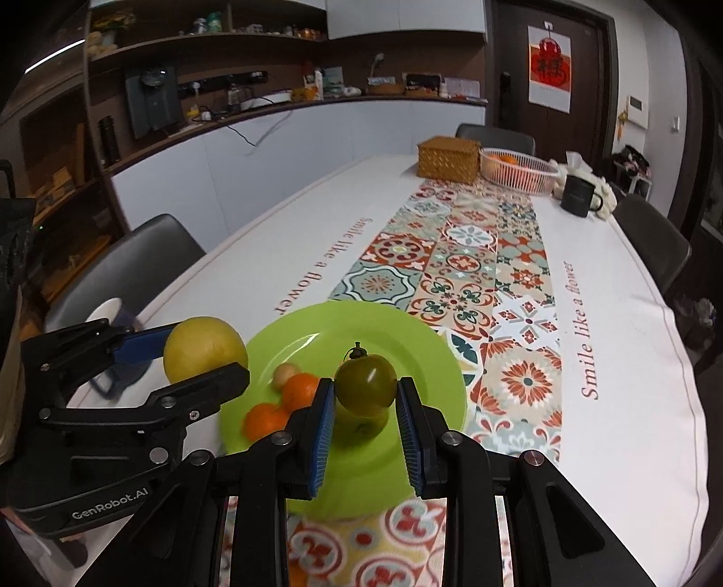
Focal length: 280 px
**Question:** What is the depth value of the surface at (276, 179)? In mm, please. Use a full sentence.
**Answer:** From the lens, the surface at (276, 179) is about 1183 mm away.

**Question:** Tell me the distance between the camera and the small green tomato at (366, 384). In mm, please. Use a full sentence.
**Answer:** By my estimate, the small green tomato at (366, 384) is 107 mm from the camera.

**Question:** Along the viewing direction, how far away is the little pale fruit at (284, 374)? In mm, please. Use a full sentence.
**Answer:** The little pale fruit at (284, 374) appears at a camera distance of 235 mm.

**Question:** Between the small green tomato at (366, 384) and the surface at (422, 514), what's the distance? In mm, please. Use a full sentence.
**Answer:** The actual distance between the small green tomato at (366, 384) and the surface at (422, 514) is close to 143 mm.

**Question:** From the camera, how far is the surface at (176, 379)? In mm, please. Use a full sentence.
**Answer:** Seen from the camera, the surface at (176, 379) lies at a depth of 114 mm.

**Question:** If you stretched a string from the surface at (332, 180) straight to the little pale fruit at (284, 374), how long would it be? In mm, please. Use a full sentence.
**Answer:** The surface at (332, 180) and the little pale fruit at (284, 374) are 646 mm apart.

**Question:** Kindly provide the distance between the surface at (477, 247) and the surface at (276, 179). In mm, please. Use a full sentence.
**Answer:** Between the surface at (477, 247) and the surface at (276, 179), the distance is 1109 mm.

